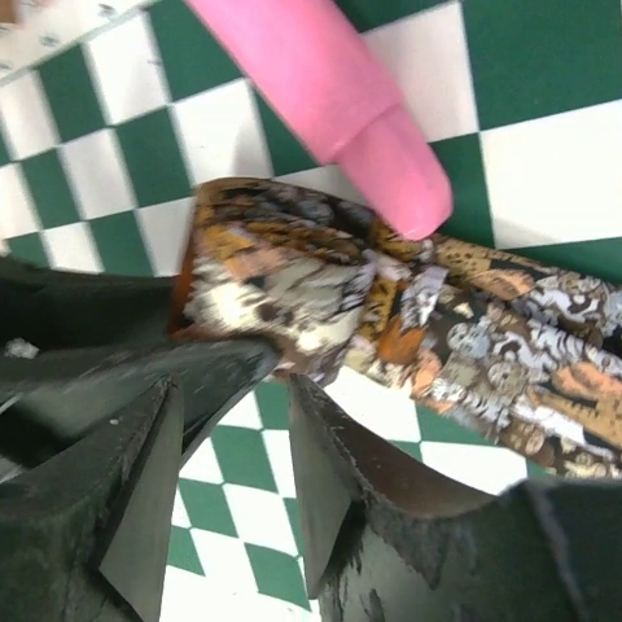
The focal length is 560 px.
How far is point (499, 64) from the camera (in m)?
0.158
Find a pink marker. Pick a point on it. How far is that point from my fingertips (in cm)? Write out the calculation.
Where the fingertips would meet: pixel (234, 386), depth ≈ 14.9 cm
Pink marker: pixel (294, 44), depth ≈ 15.7 cm
Forward = object depth − fingertip depth = 15.7 − 14.9 = 0.8 cm
Right of the fingertips ≈ 1.7 cm
Down from the fingertips ≈ -9.5 cm
Straight-line distance = √(forward² + right² + down²) = √(0.8² + 1.7² + (-9.5)²) = 9.7 cm
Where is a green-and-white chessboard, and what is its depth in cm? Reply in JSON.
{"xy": [573, 93], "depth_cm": 15.1}
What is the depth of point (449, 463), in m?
0.216
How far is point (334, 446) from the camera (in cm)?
9.4
